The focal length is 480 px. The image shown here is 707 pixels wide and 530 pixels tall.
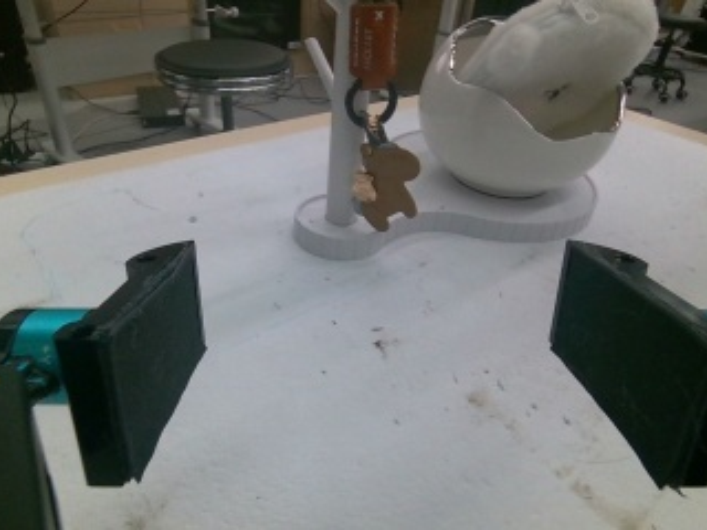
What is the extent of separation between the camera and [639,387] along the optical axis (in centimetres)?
8.2

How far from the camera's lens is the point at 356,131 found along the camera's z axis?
0.269 meters

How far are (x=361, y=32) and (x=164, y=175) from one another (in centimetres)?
20.0

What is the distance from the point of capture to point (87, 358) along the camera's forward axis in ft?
0.214

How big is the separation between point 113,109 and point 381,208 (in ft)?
7.396

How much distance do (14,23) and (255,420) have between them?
2500 millimetres

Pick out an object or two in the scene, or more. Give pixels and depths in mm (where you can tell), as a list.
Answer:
- thin white post (347,122): 266 mm
- white bowl (496,138): 303 mm
- key ring (370,100)
- little brown bear charm (387,186): 273 mm

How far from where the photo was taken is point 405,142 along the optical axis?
423 mm

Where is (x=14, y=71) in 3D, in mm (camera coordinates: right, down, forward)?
(-1508, -860, 2060)

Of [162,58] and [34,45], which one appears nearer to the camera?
[162,58]

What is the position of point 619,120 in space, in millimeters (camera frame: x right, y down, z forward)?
(175, -96, 321)

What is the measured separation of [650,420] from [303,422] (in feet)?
0.467

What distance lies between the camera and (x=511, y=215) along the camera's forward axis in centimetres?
32.9

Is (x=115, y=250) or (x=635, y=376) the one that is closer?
(x=635, y=376)

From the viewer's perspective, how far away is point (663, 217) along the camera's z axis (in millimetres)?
378

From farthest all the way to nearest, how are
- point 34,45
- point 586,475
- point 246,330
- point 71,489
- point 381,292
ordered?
point 34,45
point 381,292
point 246,330
point 586,475
point 71,489

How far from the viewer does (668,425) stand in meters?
0.076

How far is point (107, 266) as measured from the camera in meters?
0.266
